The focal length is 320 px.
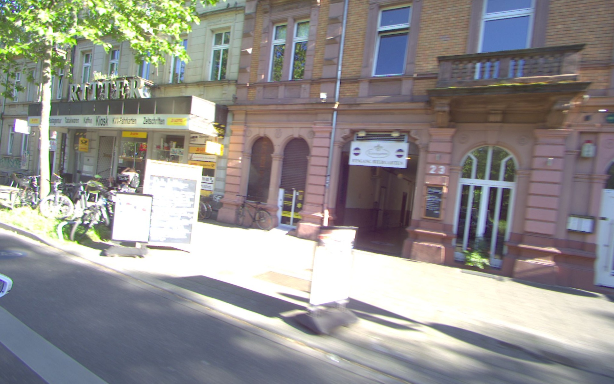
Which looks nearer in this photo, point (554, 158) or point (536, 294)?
point (536, 294)

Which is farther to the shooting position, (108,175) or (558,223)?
(108,175)

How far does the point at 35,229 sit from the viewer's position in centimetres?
698

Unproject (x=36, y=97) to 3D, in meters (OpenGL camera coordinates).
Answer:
(-16.87, 6.18, -19.59)

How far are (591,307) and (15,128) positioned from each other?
2638cm

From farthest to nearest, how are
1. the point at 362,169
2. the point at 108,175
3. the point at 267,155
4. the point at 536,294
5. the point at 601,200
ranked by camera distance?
the point at 108,175 → the point at 362,169 → the point at 267,155 → the point at 601,200 → the point at 536,294

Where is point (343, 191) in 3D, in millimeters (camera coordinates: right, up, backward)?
(1329, 324, -11759)

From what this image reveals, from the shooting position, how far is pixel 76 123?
46.5ft

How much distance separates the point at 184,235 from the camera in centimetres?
683

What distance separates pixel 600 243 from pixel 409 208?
16.7 meters

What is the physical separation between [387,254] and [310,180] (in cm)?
340

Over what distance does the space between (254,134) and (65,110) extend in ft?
31.7

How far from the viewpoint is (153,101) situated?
11.7 meters

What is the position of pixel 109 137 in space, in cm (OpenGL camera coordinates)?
(-1072, 326, -1705)

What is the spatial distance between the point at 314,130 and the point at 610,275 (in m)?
8.67

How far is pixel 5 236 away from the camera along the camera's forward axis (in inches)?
251

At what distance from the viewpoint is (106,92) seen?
44.8ft

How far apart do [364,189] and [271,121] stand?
5.62m

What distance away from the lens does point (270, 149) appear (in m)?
11.9

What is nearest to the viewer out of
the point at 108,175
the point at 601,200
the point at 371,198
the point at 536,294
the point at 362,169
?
the point at 536,294

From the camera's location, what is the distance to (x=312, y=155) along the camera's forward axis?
34.9ft

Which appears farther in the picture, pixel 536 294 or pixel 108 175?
pixel 108 175

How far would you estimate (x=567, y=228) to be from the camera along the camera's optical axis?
7658 millimetres
